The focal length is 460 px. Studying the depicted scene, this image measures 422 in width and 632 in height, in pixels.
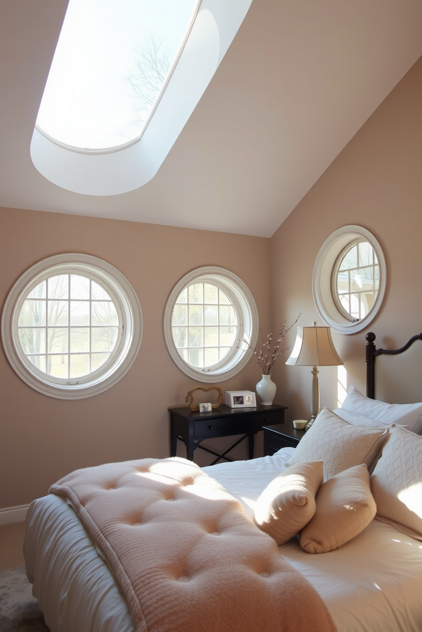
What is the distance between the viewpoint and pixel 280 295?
429 cm

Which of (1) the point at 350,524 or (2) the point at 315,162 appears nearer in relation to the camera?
(1) the point at 350,524

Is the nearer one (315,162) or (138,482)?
(138,482)

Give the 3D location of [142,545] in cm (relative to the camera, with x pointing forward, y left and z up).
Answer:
(153, 23, -76)

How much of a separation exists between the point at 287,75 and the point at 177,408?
2.61 metres

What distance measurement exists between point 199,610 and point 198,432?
238cm

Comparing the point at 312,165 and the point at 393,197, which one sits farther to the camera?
the point at 312,165

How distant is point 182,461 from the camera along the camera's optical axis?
2579 millimetres

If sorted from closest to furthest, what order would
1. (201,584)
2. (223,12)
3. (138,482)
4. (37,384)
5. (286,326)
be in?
(201,584)
(138,482)
(223,12)
(37,384)
(286,326)

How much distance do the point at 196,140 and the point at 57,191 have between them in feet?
3.50

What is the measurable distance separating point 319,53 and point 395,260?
4.54 ft

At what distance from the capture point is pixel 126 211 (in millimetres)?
3663

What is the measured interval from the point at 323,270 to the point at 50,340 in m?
2.25

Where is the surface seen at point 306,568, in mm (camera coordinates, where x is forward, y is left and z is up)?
(1565, -324, -854)

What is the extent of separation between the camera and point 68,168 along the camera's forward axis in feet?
11.1

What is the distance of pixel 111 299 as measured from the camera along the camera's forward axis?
383cm

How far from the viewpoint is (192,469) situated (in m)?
2.30

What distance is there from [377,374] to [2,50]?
2.91m

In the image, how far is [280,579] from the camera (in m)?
1.36

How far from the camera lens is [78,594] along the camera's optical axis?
154 cm

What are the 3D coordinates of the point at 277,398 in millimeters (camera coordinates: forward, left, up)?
(4345, -624, -781)

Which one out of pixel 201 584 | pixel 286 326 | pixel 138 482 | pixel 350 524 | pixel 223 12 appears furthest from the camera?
pixel 286 326

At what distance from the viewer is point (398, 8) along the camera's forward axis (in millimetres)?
2637
